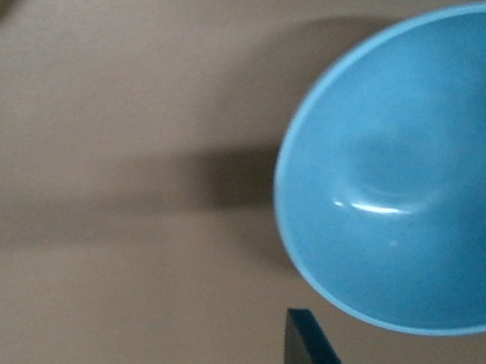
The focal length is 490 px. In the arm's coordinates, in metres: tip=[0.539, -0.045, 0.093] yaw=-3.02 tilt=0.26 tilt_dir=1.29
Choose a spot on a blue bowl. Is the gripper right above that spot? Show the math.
Blue bowl: pixel (425, 168)
Where the gripper would land: (171, 206)
Offset right in the picture: about 0.123 m
Offset up in the picture: about 0.025 m
Picture right, in the arm's axes = (cos(yaw), sin(yaw)) = (cos(-3.02), sin(-3.02)) = (-0.993, -0.121)
Picture up, in the arm's axes = (-sin(yaw), cos(yaw)) = (0.121, -0.993)
Move = offset right * picture right + offset up * picture up = 0.123 * (-0.993, -0.121) + 0.025 * (0.121, -0.993) = (-0.119, -0.040) m
Goal = tip + move = (0.539, -0.045) + (-0.119, -0.040) = (0.420, -0.085) m
Length of the move = sqrt((-0.119)^2 + (-0.040)^2) = 0.126 m
Lined up (within 0.02 m)? 0.126 >= 0.02, so no
